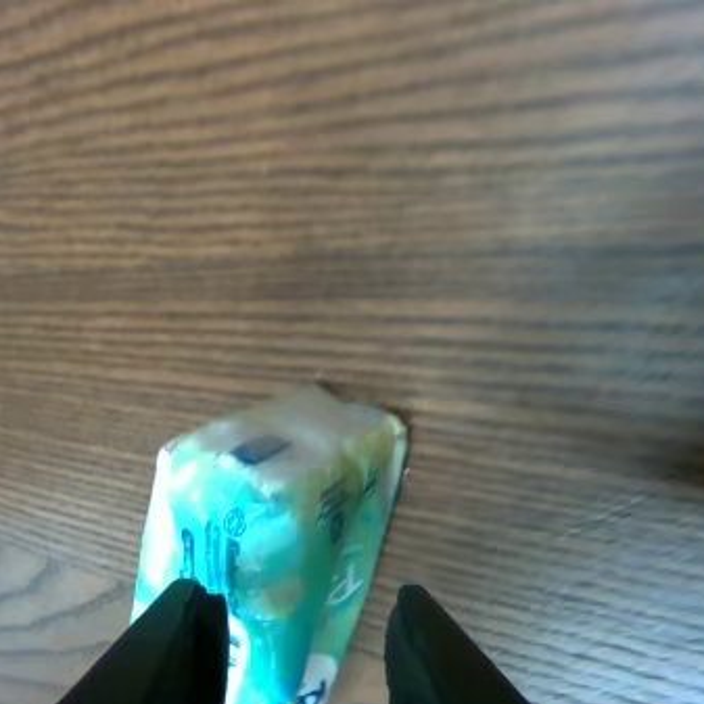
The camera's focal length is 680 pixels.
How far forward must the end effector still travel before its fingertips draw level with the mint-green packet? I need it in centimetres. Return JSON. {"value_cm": 1.2}
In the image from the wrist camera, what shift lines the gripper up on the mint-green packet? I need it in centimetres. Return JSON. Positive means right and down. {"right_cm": -0.2, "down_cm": -1.4}
